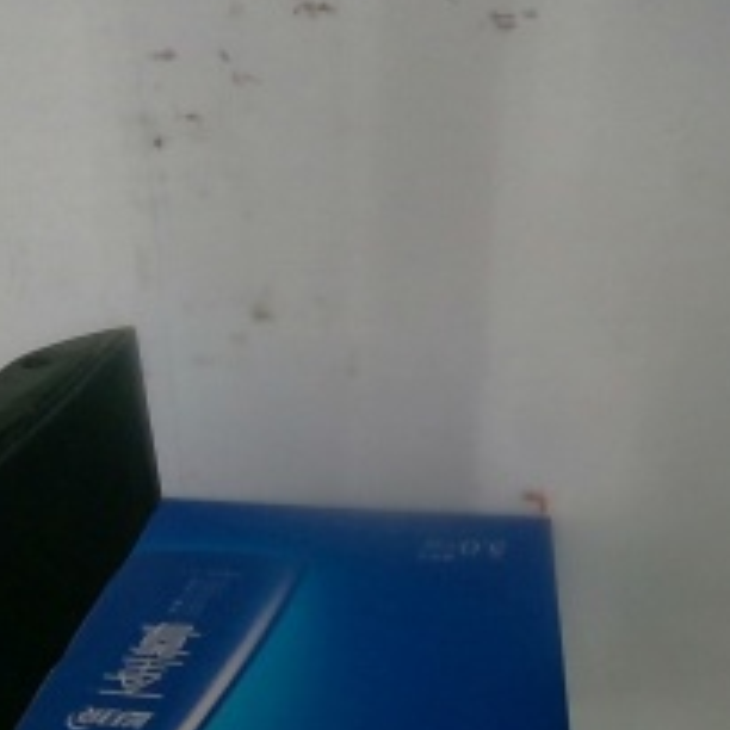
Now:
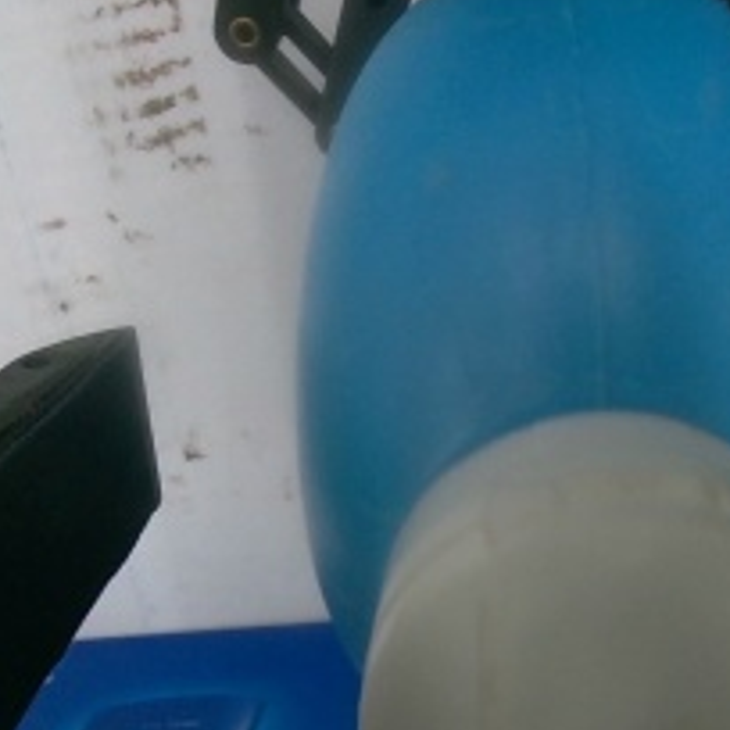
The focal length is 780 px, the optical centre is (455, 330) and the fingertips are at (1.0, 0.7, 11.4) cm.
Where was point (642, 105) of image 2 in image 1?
out of view
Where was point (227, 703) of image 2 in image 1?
[270, 560]
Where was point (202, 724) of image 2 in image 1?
[243, 575]
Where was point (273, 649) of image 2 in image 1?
[325, 524]
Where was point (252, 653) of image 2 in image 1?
[297, 522]
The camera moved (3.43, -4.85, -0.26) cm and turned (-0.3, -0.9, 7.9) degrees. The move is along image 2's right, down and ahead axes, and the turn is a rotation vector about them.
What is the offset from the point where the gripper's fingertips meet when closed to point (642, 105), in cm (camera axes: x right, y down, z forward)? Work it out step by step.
In image 1: out of view, so can't triangulate
Depth ≈ 9.0 cm
Right of the camera = (x − centre x) × depth / focal length = (642 − 455) × 9.0 / 780 = 2.2 cm
Down from the camera = (y − centre y) × depth / focal length = (105 − 330) × 9.0 / 780 = -2.6 cm
From the fingertips = (right, down, depth) − fingertips = (2.2, -2.6, 9.0) − (1.0, 0.7, 11.4) = (1.2, -3.3, -2.4) cm
Between the fingers? no
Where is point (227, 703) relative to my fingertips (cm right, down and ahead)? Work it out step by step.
In image 1: (270, 560)
Lens distortion: small
Corrected for the turn = (270, 560) rotated by (0.3, 0.9, -7.9) degrees = (316, 577)
Disparity in y = 577 − 703 = -126 px
Pixels from centre = 577 − 330 = 247 px
Depth = (focal length × move down − pixels from centre × move ahead) / disparity = (780 × (-4.85) − 247 × (-0.26)) / (-126) = (-3783 − (-64.22)) / (-126) = -3718.78 / (-126) = 29.5 cm
Right of the camera = (x − centre x) × depth / focal length = (227 − 455) × 29.5 / 780 = -8.6 cm
Down from the camera = (y − centre y) × depth / focal length = (703 − 330) × 29.5 / 780 = 14.1 cm
From the fingertips = (right, down, depth) − fingertips = (-8.6, 14.1, 29.5) − (1.0, 0.7, 11.4) = (-9.6, 13.4, 18.1) cm
Between the fingers? no
